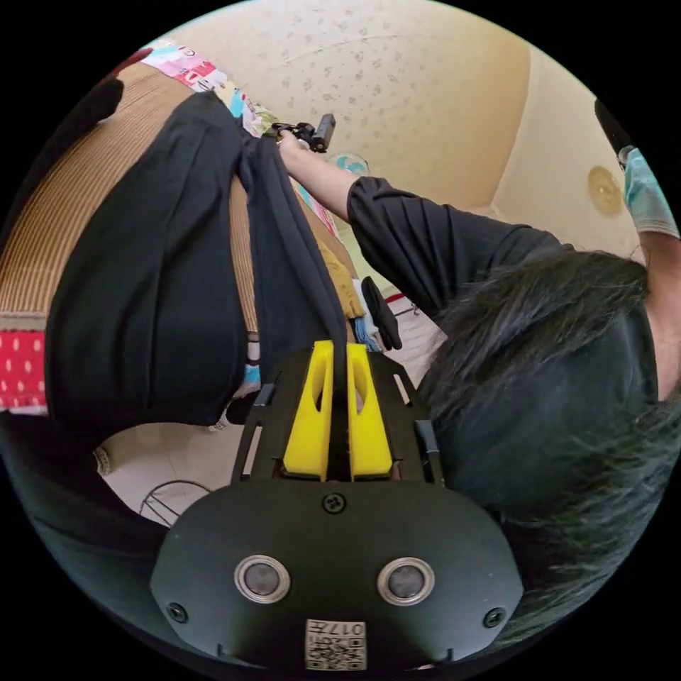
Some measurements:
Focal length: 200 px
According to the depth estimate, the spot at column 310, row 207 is 89.4 cm from the camera.
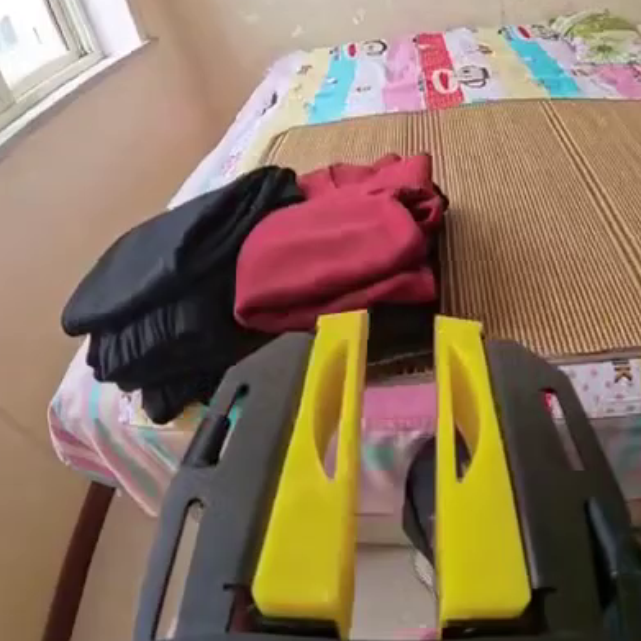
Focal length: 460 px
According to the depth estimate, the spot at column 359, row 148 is 92.3 cm from the camera.
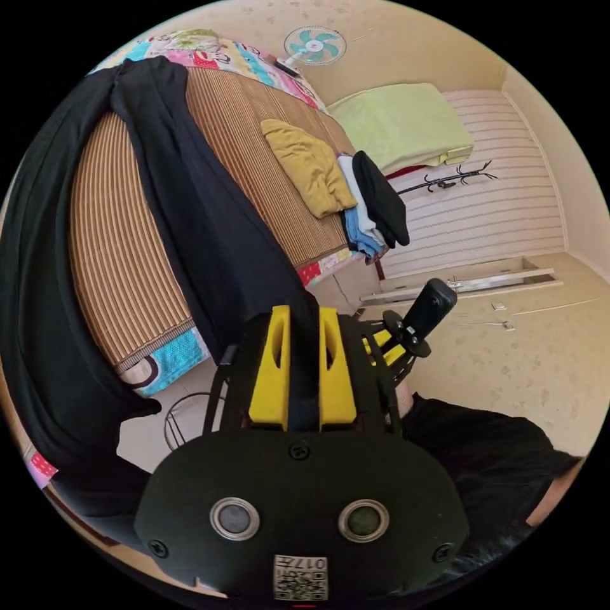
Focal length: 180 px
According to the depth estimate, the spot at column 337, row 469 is 4.1 cm from the camera.
